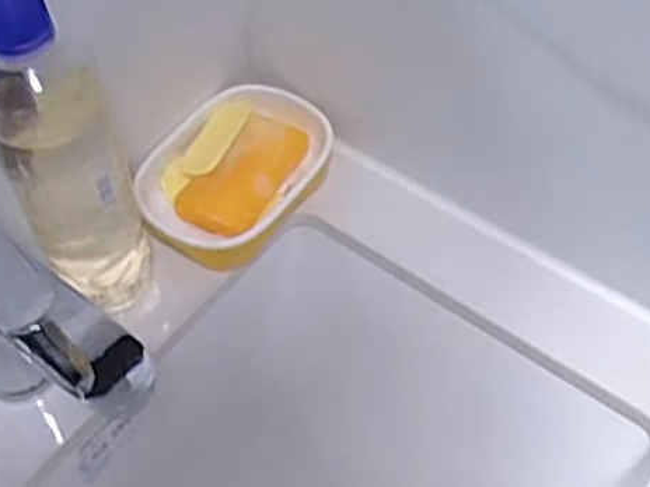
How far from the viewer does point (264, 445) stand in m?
0.65

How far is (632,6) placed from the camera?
42.2 cm

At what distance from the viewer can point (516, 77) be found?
0.50 meters

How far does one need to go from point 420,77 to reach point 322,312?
0.620 ft

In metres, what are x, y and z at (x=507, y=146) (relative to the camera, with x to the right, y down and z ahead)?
(0.114, -0.061, 0.542)

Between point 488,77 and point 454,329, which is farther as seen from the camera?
point 454,329

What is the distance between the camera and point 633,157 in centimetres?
48.7

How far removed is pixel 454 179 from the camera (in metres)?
0.60

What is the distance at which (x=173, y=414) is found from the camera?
0.64 m

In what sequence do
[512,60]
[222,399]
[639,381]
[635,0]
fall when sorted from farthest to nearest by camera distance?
[222,399] → [639,381] → [512,60] → [635,0]

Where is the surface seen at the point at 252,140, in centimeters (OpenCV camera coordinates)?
(-5.1, -7.2, 60.6)

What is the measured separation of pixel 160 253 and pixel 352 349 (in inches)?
6.27

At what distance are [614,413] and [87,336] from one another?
333 mm

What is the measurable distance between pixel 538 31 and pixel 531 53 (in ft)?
0.06

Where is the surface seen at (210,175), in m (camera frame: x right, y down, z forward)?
(-0.078, -0.046, 0.585)

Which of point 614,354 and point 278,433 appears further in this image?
point 278,433

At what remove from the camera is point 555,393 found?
58.3 centimetres

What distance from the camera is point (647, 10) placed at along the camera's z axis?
16.49 inches

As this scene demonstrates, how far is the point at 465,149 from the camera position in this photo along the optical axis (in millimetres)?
569

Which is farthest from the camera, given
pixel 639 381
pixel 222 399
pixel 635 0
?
pixel 222 399

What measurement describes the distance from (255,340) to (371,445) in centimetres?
11.5

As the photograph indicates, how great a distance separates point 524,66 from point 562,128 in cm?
4.4
